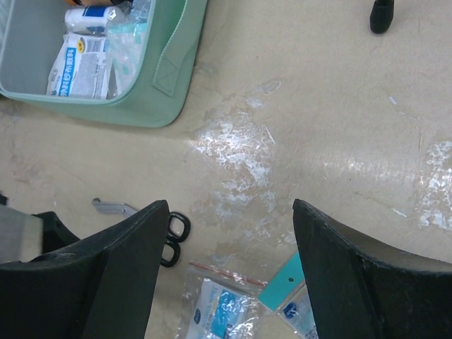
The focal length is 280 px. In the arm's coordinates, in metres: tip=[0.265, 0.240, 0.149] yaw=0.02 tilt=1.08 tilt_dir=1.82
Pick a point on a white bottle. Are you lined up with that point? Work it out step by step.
White bottle: at (83, 20)
Spot straight below the gripper: (283, 212)
Offset right in the picture ≈ -0.233 m
Offset up in the picture ≈ 0.238 m
Picture right, in the arm's axes = (cos(yaw), sin(yaw)) = (cos(0.02), sin(0.02)) = (1.000, 0.020)
Picture up, in the arm's axes = (-sin(yaw), cos(yaw)) = (-0.020, 1.000)
Move = offset right × picture right + offset up × picture up = -0.233 × (1.000, 0.020) + 0.238 × (-0.020, 1.000) = (-0.238, 0.233) m
Target = tip + move = (0.265, 0.240) + (-0.238, 0.233) = (0.027, 0.473) m
Length of the move = √((-0.238)² + 0.233²) = 0.333 m
Lined up (within 0.02 m)? 0.333 ≥ 0.02, so no
